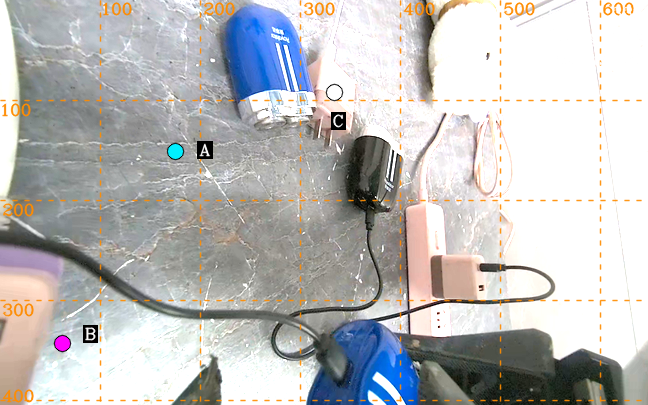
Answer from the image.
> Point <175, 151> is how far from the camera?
about 17.0 centimeters
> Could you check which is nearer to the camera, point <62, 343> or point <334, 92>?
point <62, 343>
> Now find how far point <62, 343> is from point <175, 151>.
about 9.8 centimeters
